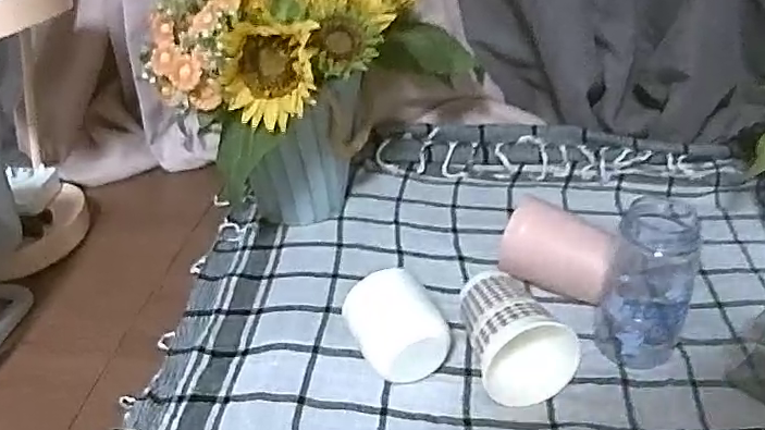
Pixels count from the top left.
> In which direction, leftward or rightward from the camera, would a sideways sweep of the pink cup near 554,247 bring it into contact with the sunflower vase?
leftward
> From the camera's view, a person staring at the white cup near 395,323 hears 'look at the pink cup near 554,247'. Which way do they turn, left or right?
right
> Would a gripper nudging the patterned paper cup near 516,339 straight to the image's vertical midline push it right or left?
left
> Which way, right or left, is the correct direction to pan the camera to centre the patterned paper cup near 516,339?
right
